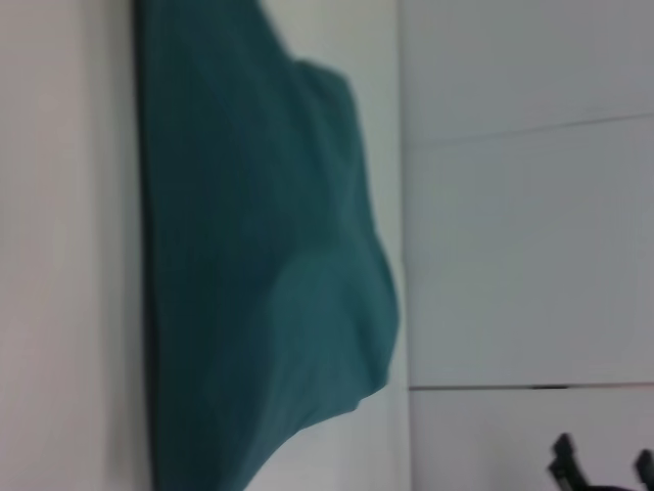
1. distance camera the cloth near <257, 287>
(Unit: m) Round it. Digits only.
0.23
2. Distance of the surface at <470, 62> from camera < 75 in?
Yes
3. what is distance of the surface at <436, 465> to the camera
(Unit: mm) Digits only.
794
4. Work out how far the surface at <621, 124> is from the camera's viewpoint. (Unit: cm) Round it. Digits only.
89
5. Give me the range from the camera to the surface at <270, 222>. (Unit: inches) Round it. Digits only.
9
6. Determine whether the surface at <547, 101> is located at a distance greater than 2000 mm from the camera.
No
